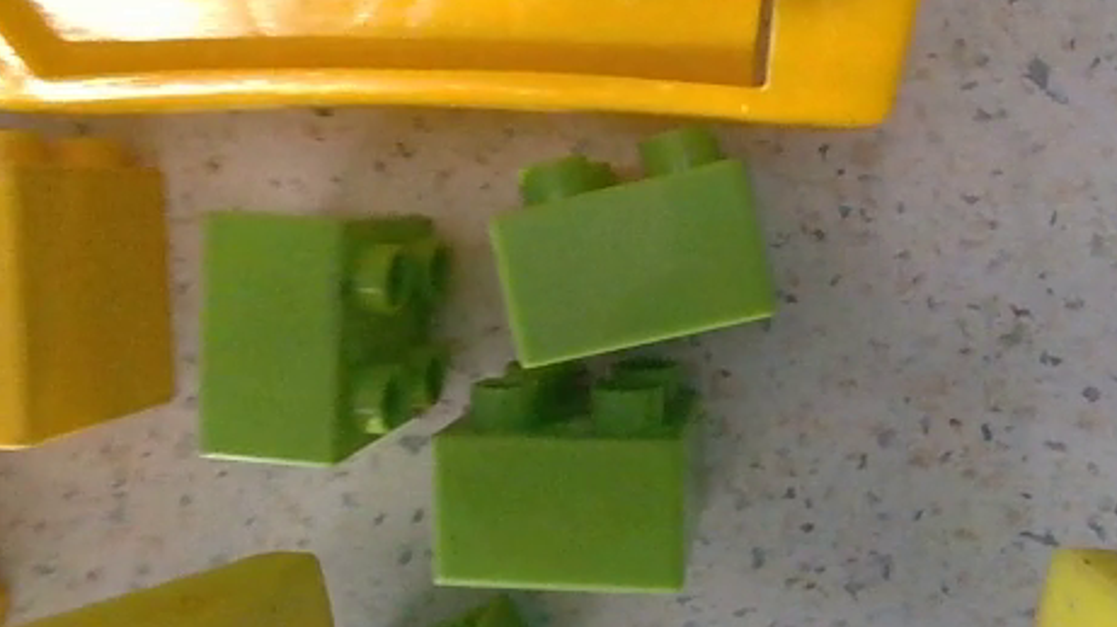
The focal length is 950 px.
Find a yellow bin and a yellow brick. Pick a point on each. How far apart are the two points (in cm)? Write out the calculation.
Yellow bin: at (422, 1), depth ≈ 10.8 cm
Yellow brick: at (23, 296), depth ≈ 12.4 cm
Offset in the image plane ≈ 6.7 cm
Depth offset = 12.4 - 10.8 = 1.6 cm
Distance = √(offset in the image plane² + depth offset²) = √(6.7² + 1.6²) = 6.9 cm
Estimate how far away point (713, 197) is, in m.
0.11
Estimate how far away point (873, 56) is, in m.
0.10
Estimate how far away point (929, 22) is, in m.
0.14
